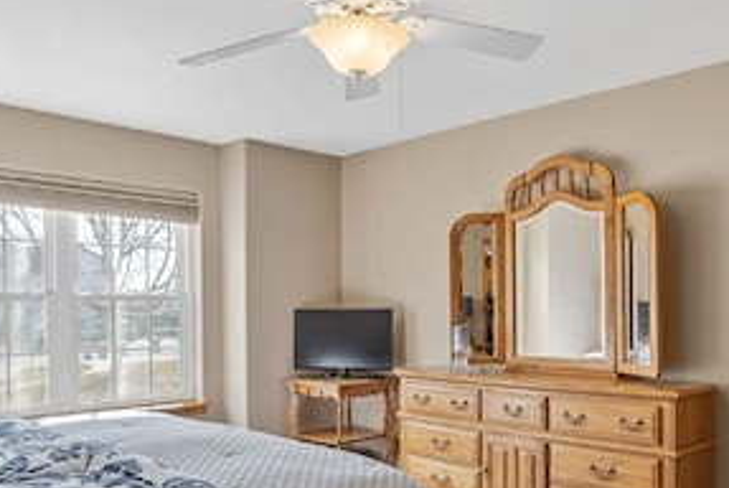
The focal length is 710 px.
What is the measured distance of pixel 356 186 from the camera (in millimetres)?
5268

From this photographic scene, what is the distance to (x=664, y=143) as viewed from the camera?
361 cm

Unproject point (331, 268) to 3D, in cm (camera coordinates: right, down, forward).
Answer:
(-24, 20, 528)

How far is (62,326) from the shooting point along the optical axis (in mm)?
4293

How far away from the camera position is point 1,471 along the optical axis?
182 centimetres

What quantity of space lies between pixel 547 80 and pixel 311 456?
2447 mm

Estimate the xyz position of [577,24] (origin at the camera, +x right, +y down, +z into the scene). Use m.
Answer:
(0.86, -0.87, 2.99)

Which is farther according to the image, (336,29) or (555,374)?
(555,374)

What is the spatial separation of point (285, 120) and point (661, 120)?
211cm

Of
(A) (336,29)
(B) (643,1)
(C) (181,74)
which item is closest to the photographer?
(A) (336,29)

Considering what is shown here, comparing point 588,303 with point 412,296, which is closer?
point 588,303

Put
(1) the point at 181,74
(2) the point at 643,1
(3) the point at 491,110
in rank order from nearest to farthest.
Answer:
(2) the point at 643,1
(1) the point at 181,74
(3) the point at 491,110

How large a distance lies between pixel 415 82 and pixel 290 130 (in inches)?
45.7

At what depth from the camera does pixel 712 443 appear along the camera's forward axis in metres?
3.26

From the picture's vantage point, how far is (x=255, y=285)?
4.79 metres

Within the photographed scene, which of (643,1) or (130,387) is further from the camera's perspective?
(130,387)

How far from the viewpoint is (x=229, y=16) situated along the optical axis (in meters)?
2.91

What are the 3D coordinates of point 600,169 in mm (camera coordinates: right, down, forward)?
(1189, -358, 3643)

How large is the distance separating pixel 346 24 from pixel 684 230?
2134 millimetres

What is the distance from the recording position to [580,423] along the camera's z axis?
3.30 metres

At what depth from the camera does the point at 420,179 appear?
481 cm

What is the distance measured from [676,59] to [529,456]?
200cm

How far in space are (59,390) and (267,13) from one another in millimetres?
2674
